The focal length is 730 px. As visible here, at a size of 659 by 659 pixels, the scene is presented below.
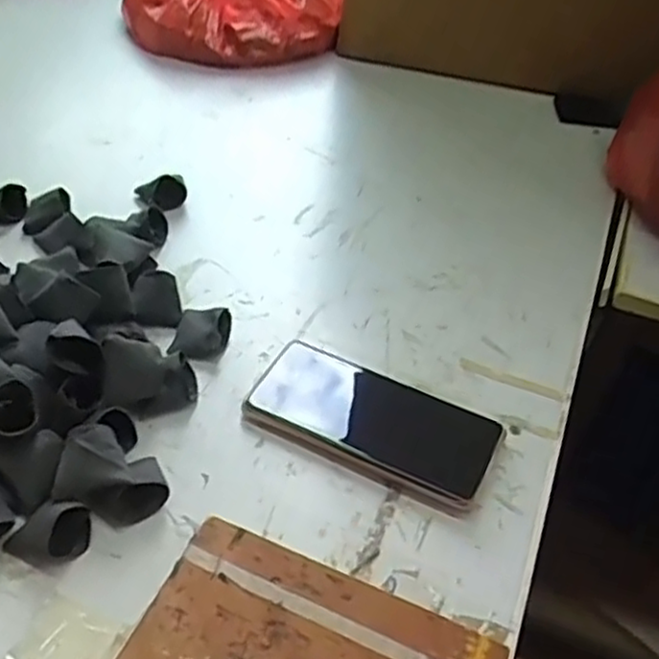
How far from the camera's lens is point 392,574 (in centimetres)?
40.9

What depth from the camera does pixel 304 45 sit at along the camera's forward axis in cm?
85.2

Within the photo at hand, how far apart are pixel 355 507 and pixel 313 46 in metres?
0.61

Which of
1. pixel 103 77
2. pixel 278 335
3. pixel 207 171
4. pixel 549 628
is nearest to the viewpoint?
pixel 278 335

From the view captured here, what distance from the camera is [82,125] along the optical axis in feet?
2.42

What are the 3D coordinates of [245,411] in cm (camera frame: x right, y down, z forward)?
(-5.6, 5.4, 47.8)

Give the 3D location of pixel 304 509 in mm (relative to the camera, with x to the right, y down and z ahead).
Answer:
(-15, 108, 433)

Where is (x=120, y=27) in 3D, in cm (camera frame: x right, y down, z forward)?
(-25.3, -36.5, 88.6)

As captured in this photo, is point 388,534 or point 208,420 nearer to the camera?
point 388,534

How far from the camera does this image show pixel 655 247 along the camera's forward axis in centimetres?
63.7

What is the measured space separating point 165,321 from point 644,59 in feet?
1.47

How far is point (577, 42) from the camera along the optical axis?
0.61 metres

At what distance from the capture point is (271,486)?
0.44m

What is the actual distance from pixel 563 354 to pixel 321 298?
0.19 meters

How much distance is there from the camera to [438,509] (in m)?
0.44

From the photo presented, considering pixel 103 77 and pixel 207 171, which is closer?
pixel 207 171

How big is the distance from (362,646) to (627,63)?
1.698 feet

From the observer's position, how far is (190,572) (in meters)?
0.39

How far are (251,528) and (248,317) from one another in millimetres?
179

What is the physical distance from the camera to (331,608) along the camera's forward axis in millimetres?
380

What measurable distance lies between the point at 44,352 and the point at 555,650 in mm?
933

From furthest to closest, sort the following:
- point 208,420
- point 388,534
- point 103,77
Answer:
point 103,77 → point 208,420 → point 388,534

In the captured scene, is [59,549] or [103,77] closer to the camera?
[59,549]
